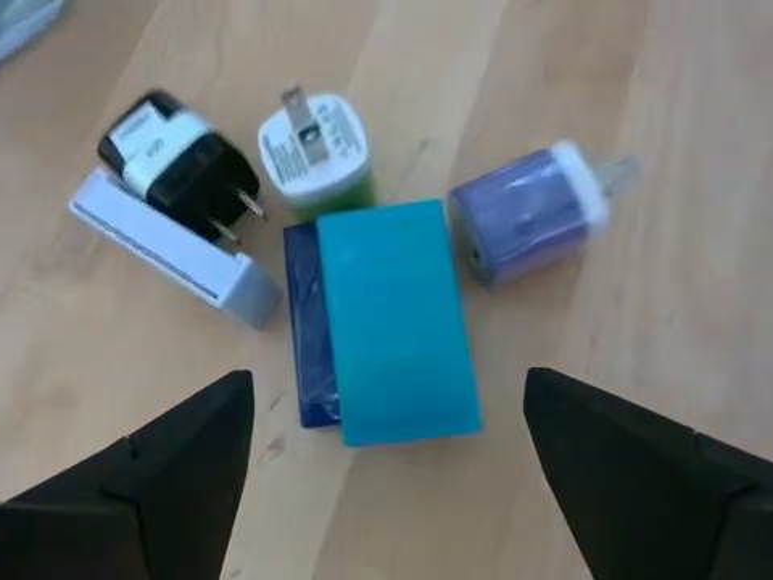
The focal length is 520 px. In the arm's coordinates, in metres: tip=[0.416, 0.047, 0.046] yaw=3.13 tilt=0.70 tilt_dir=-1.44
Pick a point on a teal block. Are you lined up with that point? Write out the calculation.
Teal block: pixel (396, 321)
Where the gripper would land if it went straight down: (391, 402)
Gap right in the image ≈ 0.003 m
Gap up in the image ≈ 0.020 m
Image right, in the arm's axes = (cos(yaw), sin(yaw)) = (cos(3.13), sin(3.13)) = (-1.000, 0.012)
Image up, in the arm's axes = (-sin(yaw), cos(yaw)) = (-0.012, -1.000)
Move = gap right · image right + gap up · image up = 0.003 · (-1.000, 0.012) + 0.020 · (-0.012, -1.000) = (-0.003, -0.020) m
Target = tip + move = (0.416, 0.047) + (-0.003, -0.020) = (0.413, 0.027) m
Length of the move = √((-0.003)² + (-0.020)²) = 0.02022 m
Lined up (within 0.02 m)? 0.02022 ≥ 0.02, so no
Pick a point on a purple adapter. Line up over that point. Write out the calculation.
Purple adapter: pixel (525, 223)
Where the gripper would land if it went straight down: (391, 402)
Gap right in the image ≈ 0.037 m
Gap up in the image ≈ 0.045 m
Image right, in the arm's axes = (cos(yaw), sin(yaw)) = (cos(3.13), sin(3.13)) = (-1.000, 0.012)
Image up, in the arm's axes = (-sin(yaw), cos(yaw)) = (-0.012, -1.000)
Move = gap right · image right + gap up · image up = 0.037 · (-1.000, 0.012) + 0.045 · (-0.012, -1.000) = (-0.038, -0.045) m
Target = tip + move = (0.416, 0.047) + (-0.038, -0.045) = (0.378, 0.002) m
Length of the move = √((-0.038)² + (-0.045)²) = 0.059 m
Lined up already (within 0.02 m)? 0.059 ≥ 0.02, so no
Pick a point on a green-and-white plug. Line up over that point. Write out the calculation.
Green-and-white plug: pixel (318, 147)
Where the gripper would land if it went straight down: (391, 402)
Gap right in the image ≈ -0.018 m
Gap up in the image ≈ 0.069 m
Image right, in the arm's axes = (cos(yaw), sin(yaw)) = (cos(3.13), sin(3.13)) = (-1.000, 0.012)
Image up, in the arm's axes = (-sin(yaw), cos(yaw)) = (-0.012, -1.000)
Move = gap right · image right + gap up · image up = -0.018 · (-1.000, 0.012) + 0.069 · (-0.012, -1.000) = (0.017, -0.069) m
Target = tip + move = (0.416, 0.047) + (0.017, -0.069) = (0.433, -0.022) m
Length of the move = √(0.017² + (-0.069)²) = 0.071 m
Lined up already (within 0.02 m)? 0.071 ≥ 0.02, so no
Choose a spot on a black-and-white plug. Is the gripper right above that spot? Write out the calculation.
Black-and-white plug: pixel (177, 158)
Where the gripper would land if it went straight down: (391, 402)
Gap right in the image ≈ -0.062 m
Gap up in the image ≈ 0.073 m
Image right, in the arm's axes = (cos(yaw), sin(yaw)) = (cos(3.13), sin(3.13)) = (-1.000, 0.012)
Image up, in the arm's axes = (-sin(yaw), cos(yaw)) = (-0.012, -1.000)
Move = gap right · image right + gap up · image up = -0.062 · (-1.000, 0.012) + 0.073 · (-0.012, -1.000) = (0.061, -0.074) m
Target = tip + move = (0.416, 0.047) + (0.061, -0.074) = (0.477, -0.027) m
Length of the move = √(0.061² + (-0.074)²) = 0.096 m
Lined up (within 0.02 m)? 0.096 ≥ 0.02, so no
